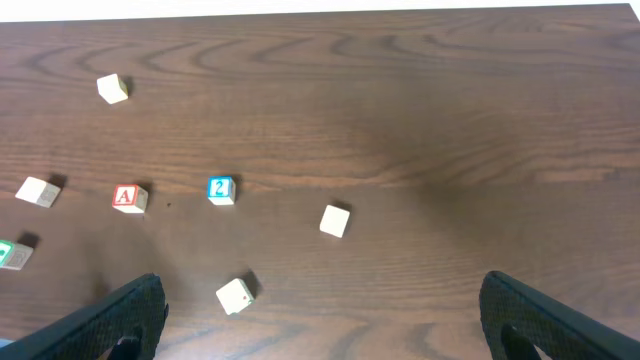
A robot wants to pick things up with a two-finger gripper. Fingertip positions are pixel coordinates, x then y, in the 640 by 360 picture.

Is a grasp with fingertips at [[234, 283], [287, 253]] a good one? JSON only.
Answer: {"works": false, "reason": "finger_hits_object"}

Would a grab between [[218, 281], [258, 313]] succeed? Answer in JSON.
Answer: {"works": true}

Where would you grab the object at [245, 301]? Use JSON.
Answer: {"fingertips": [[219, 309], [257, 284]]}

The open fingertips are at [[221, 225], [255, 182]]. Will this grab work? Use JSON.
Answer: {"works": false, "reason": "slips"}

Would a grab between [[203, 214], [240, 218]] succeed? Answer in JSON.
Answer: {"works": false, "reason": "misses"}

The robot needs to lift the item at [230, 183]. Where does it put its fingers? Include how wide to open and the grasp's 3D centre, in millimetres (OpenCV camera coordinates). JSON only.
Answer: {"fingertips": [[216, 214], [226, 175]], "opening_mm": 59, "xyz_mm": [-134, 22, 456]}

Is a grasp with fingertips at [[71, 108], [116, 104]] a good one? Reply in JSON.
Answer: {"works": false, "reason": "slips"}

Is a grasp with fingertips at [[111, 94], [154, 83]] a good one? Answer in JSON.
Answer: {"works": false, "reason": "finger_hits_object"}

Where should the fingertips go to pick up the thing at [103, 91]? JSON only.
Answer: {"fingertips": [[101, 99], [130, 85]]}

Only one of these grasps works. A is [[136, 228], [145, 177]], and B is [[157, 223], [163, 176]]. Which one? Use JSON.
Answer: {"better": "A", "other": "misses"}

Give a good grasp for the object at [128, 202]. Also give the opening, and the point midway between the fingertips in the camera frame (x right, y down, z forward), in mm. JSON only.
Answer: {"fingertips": [[132, 178], [133, 228]], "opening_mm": 75, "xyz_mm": [-259, 34, 453]}

